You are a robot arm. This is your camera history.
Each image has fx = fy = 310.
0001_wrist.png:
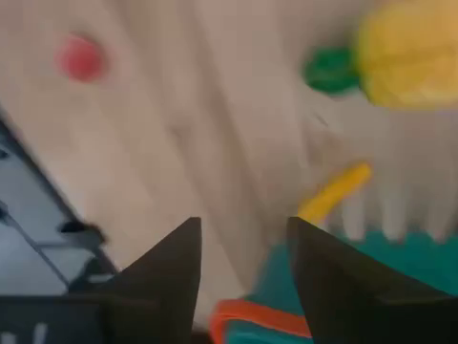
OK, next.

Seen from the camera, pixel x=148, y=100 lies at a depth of 8.4 in.
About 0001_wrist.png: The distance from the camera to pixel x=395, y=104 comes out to 5.3 in.
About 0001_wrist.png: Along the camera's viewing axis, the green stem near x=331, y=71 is 5.6 in out.
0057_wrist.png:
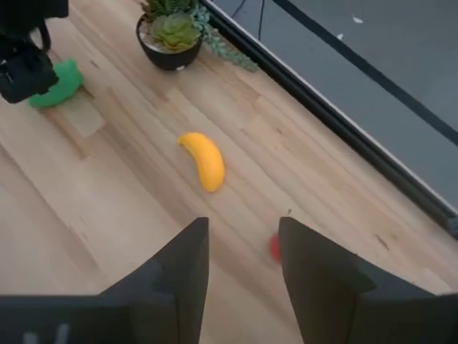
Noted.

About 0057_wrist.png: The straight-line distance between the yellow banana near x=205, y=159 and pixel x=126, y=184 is 4.7 in.
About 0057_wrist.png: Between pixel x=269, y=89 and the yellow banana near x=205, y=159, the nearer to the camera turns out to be the yellow banana near x=205, y=159.
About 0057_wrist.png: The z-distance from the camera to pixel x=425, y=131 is 61.2 in.
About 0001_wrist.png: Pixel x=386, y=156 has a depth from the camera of 7.6 in.
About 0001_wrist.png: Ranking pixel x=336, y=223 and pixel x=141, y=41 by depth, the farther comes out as pixel x=336, y=223.
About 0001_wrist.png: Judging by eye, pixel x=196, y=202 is 10.3 in from the camera.
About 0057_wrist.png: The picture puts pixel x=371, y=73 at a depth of 65.0 in.
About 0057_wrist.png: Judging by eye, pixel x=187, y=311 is 2.6 in from the camera.
